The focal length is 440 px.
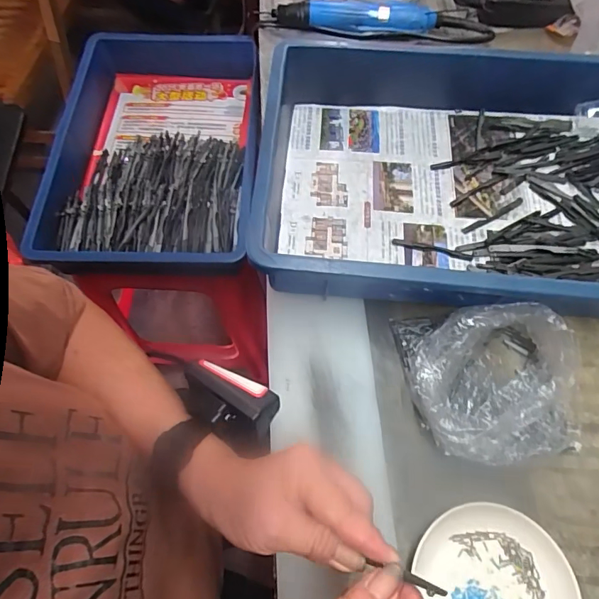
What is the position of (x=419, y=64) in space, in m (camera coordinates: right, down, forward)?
(0.132, -0.257, 0.486)

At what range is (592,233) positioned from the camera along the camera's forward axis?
449 mm

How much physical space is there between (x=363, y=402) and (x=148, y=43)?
0.711 meters

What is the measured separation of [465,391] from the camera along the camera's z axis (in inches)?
15.71

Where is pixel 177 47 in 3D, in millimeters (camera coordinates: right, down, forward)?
(-208, -428, 754)

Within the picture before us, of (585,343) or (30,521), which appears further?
(585,343)

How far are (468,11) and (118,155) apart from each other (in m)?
0.549

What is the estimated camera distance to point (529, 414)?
0.363 metres

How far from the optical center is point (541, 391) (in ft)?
1.203

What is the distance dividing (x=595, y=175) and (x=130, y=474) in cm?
52.7

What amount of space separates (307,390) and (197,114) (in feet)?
1.859

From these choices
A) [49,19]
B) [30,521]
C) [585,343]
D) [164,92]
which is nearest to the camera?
[30,521]

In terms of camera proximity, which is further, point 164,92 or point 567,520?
point 164,92

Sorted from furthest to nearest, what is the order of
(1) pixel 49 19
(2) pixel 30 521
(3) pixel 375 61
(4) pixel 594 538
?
(1) pixel 49 19 > (3) pixel 375 61 > (4) pixel 594 538 > (2) pixel 30 521

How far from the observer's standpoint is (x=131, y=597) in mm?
265

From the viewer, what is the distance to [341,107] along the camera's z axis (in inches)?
20.84

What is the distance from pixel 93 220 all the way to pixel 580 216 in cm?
59.4

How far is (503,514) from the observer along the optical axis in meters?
0.347

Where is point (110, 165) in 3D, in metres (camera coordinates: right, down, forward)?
(-0.309, -0.219, 0.723)

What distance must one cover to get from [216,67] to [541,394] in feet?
2.363

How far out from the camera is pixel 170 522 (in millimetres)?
321

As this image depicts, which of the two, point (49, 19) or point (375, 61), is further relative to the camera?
point (49, 19)

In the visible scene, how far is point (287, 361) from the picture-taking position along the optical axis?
0.400 metres
